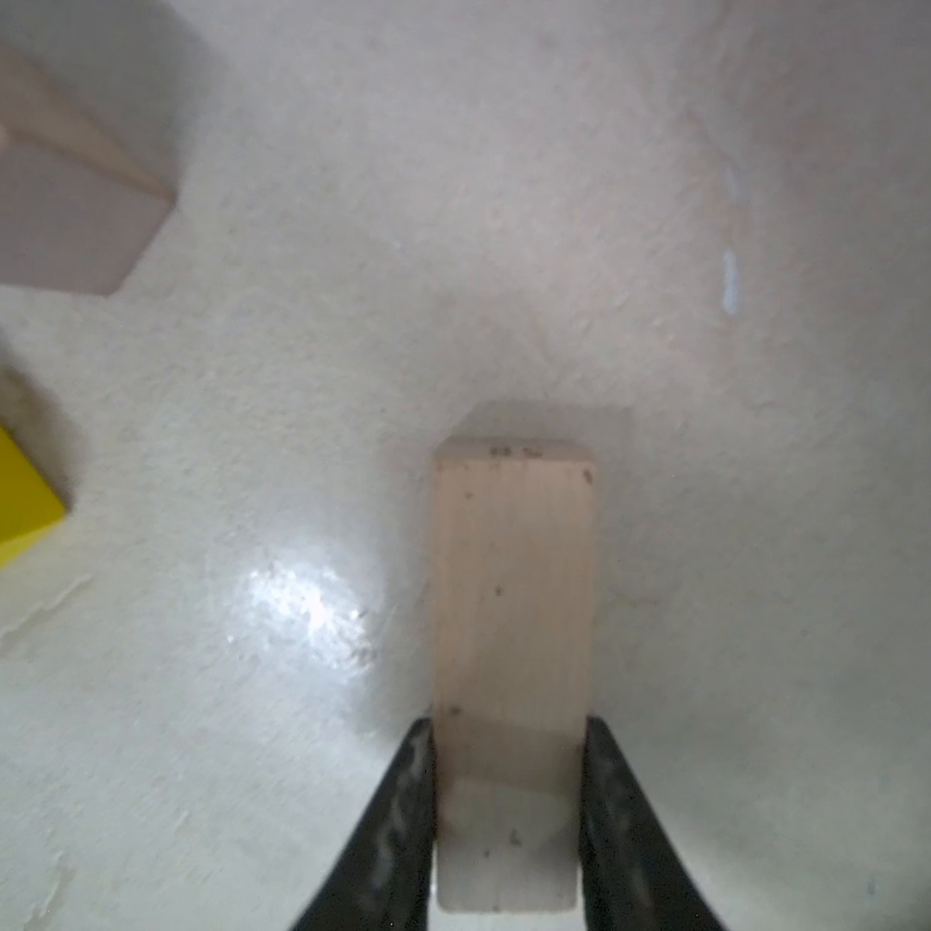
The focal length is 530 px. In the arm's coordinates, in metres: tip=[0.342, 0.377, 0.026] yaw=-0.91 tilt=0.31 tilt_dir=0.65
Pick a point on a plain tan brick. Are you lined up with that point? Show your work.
Plain tan brick: pixel (513, 582)
Spot straight below the gripper: (504, 758)
Offset right in the image ~ 0.001 m
Offset up in the image ~ 0.034 m
Image right, in the arm's axes = (cos(yaw), sin(yaw)) = (cos(-0.91), sin(-0.91)) = (0.614, -0.790)
Image up, in the arm's axes = (-sin(yaw), cos(yaw)) = (0.790, 0.614)
Move = offset right * image right + offset up * image up = 0.001 * (0.614, -0.790) + 0.034 * (0.790, 0.614) = (0.027, 0.020) m
Goal = tip + move = (0.342, 0.377) + (0.027, 0.020) = (0.369, 0.397) m
Length of the move = sqrt(0.027**2 + 0.020**2) = 0.034 m
Lined up (within 0.02 m)? 0.034 >= 0.02, so no
